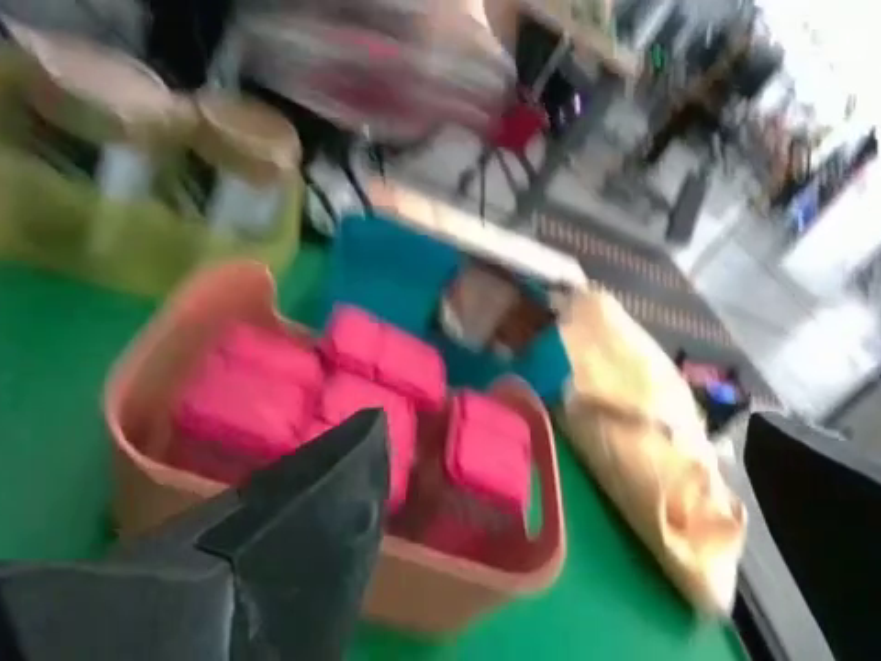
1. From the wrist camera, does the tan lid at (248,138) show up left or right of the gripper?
Left
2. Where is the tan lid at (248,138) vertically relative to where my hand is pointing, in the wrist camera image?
42 mm up
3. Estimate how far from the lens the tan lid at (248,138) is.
338 mm
